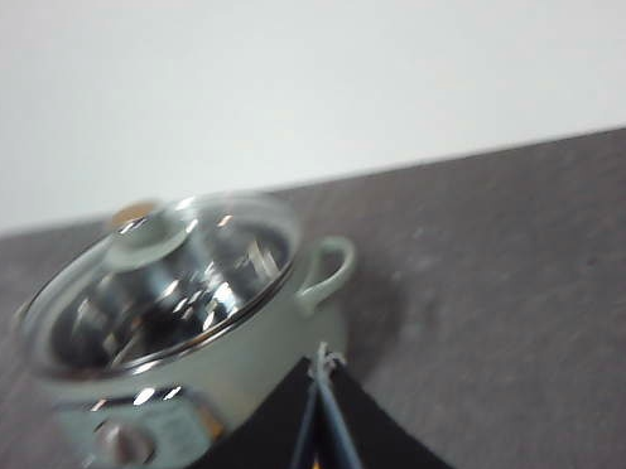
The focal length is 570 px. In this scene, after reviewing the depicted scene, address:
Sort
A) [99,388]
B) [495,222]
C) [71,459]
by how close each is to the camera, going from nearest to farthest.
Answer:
[99,388]
[71,459]
[495,222]

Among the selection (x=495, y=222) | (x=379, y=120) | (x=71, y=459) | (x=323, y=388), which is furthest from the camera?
(x=379, y=120)

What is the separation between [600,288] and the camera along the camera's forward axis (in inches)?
19.13

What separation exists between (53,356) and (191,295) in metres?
0.141

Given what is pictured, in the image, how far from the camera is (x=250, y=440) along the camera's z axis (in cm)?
8.8

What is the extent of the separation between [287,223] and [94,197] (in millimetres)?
641

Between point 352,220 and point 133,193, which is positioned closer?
point 352,220

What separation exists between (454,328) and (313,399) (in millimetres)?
415

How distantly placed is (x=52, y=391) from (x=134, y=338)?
0.480 feet

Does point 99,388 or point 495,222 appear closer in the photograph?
point 99,388

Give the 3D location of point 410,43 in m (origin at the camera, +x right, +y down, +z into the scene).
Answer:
(0.123, -0.240, 0.725)

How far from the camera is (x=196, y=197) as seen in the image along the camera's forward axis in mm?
942

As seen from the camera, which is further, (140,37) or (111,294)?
(140,37)

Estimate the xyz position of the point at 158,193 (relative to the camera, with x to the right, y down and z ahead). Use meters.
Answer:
(-0.257, -0.068, 0.958)

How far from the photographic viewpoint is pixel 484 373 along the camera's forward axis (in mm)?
446

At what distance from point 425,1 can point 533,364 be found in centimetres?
46.0

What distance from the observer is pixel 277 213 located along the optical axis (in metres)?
0.488

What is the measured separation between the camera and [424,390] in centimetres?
45.0

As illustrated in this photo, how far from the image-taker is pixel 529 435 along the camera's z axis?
38.7 centimetres

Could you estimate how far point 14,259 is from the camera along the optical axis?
966 millimetres

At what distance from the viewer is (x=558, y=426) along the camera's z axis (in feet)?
1.266

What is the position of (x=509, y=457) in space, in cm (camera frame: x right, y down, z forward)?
(13.3, 15.1, 37.8)

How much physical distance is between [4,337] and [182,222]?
423mm
